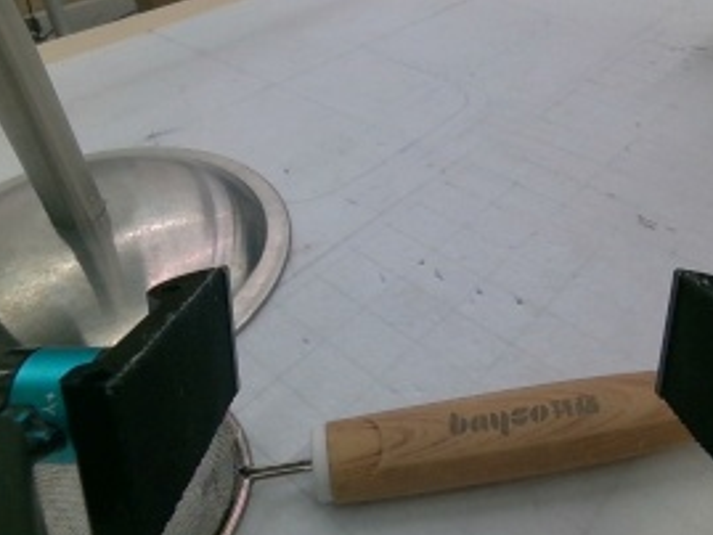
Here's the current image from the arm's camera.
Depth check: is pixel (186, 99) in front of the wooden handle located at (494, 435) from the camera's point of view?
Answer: no
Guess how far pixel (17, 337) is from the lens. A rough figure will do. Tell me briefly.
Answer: 7 inches or so.
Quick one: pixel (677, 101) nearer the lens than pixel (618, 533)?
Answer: no
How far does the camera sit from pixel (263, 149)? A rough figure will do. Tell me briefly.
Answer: The camera is 11 inches from pixel (263, 149).
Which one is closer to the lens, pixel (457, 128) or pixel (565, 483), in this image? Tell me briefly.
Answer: Pixel (565, 483) is nearer the lens.
